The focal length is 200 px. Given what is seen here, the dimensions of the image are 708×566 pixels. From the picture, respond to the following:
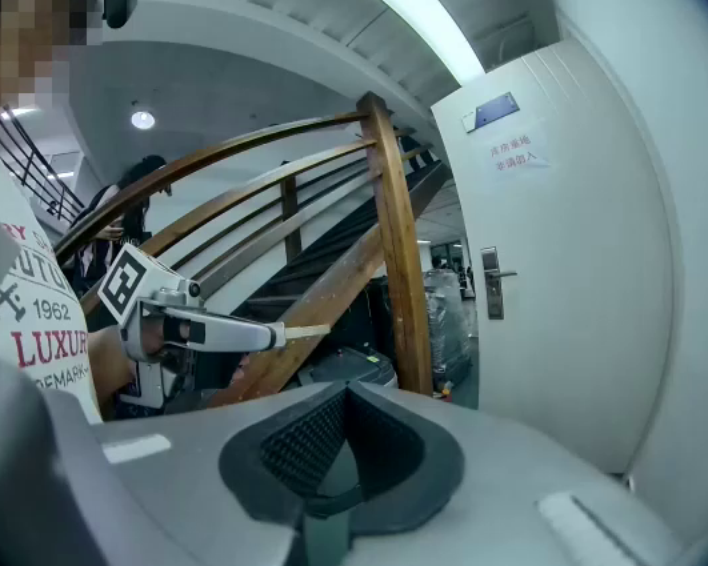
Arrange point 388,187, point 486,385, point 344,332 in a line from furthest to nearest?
point 344,332
point 388,187
point 486,385

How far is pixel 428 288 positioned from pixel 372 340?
0.647 m

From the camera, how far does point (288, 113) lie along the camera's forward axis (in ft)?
5.894

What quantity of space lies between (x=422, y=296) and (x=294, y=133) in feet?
3.551

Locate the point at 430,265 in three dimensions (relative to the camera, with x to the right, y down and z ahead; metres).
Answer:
(1.774, -0.408, 4.528)

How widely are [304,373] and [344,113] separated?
138.3cm

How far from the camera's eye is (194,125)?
4.624 ft

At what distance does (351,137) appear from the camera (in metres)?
2.912

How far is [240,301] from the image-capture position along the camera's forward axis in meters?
1.844

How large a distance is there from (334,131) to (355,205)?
1.288 m

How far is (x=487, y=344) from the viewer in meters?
0.883

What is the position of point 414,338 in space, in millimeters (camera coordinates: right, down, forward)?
(339, 316, 1088)

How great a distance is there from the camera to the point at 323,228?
2503mm

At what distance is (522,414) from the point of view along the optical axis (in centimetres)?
72.5

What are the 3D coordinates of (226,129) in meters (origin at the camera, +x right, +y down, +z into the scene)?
(-1.394, -1.678, 1.670)

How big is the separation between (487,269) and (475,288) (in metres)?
0.113

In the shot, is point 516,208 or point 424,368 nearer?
point 516,208

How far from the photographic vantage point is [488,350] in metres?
0.879

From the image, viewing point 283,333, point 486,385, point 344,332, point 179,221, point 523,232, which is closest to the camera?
point 283,333

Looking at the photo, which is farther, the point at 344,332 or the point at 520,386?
the point at 344,332

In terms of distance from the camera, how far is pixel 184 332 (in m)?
0.154

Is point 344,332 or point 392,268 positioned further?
point 344,332

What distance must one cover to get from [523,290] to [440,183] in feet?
5.554
